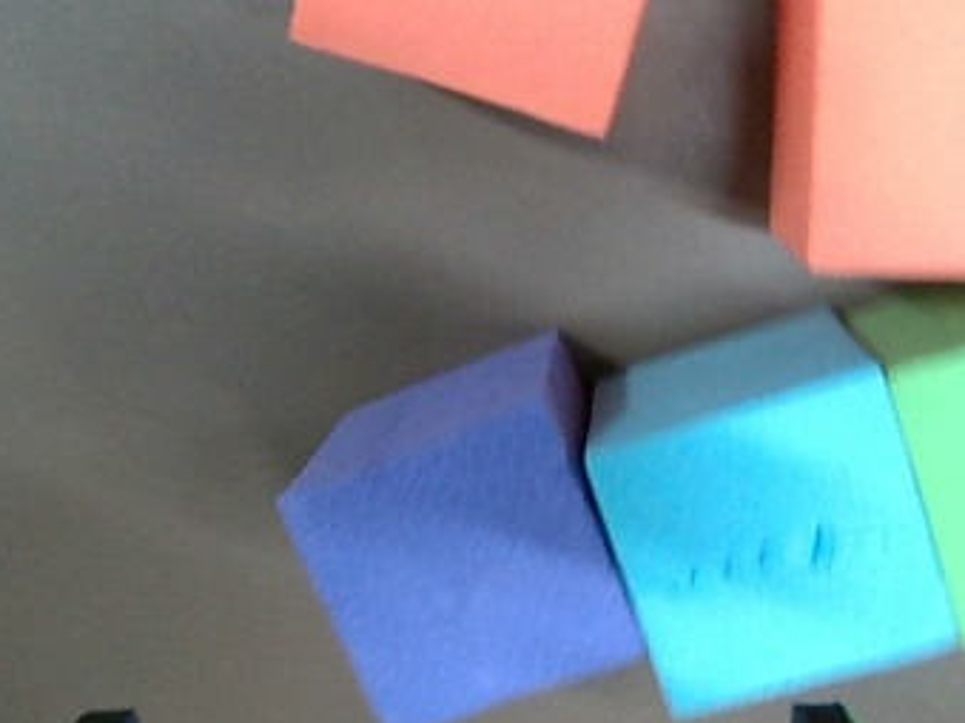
Question: What's the camera depth reading for the blue block at 747,459? (Unit: meters) Roughly is fine. Just the number.
Answer: 0.21

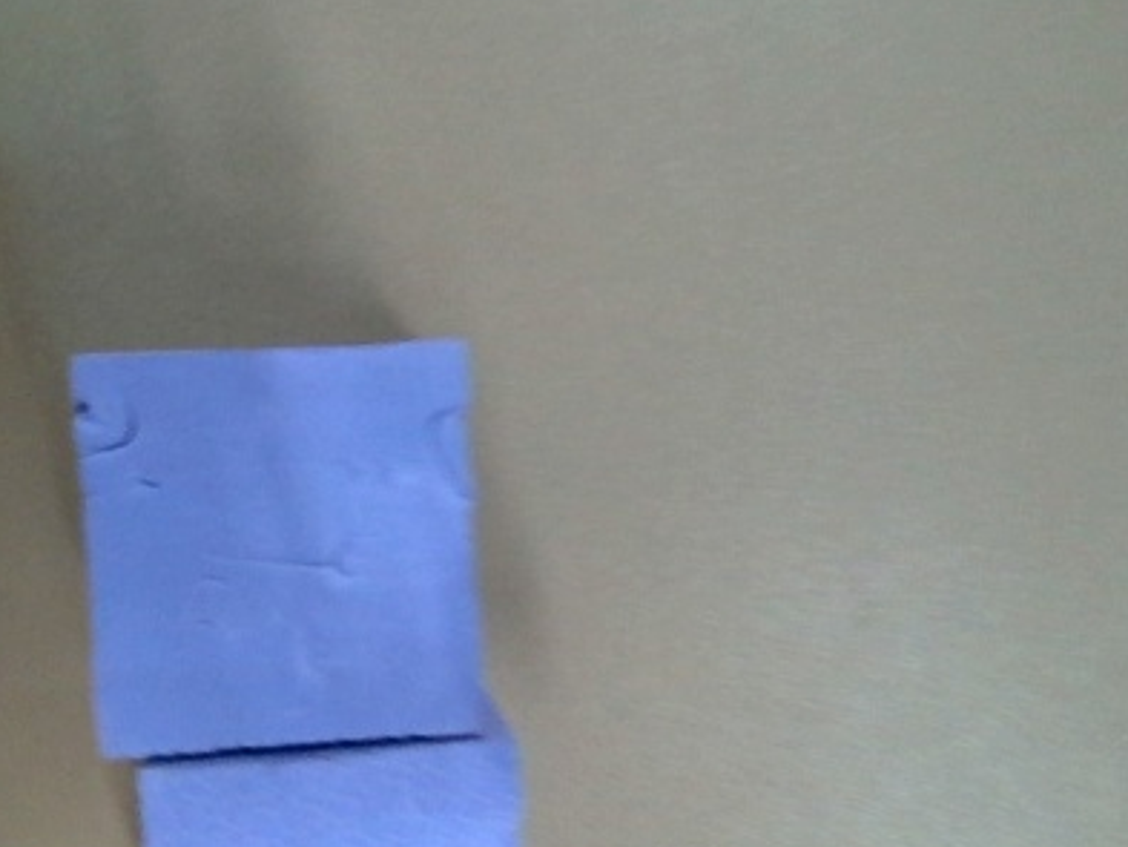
Question: What's the camera depth reading for the blue block at 279,498? (Unit: meters) Roughly is fine. Just the number.
Answer: 0.17

